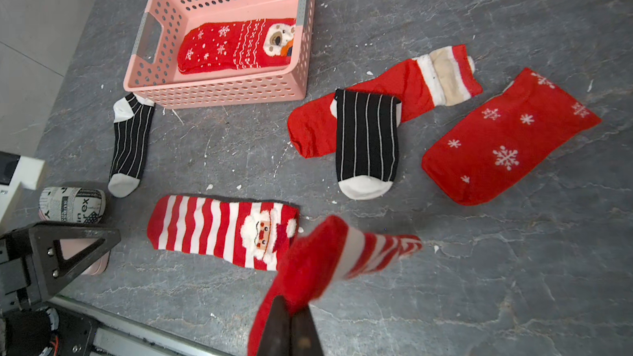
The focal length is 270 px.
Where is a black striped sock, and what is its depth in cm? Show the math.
Position in the image: (367, 113)
Edge pixels: (368, 93), (368, 198)
Size in the image = 198 - 93 = 105 px
Actual size ≈ 12.5 cm
Depth = focal length · actual size / size in the image = 270 · 12.5 / 105 = 32.1 cm
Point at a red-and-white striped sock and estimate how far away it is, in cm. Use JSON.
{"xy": [242, 232], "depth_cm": 37.0}
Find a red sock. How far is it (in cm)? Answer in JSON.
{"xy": [519, 127], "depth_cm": 28.9}
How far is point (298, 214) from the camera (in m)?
0.363
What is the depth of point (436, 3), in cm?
39.2
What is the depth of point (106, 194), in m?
0.485
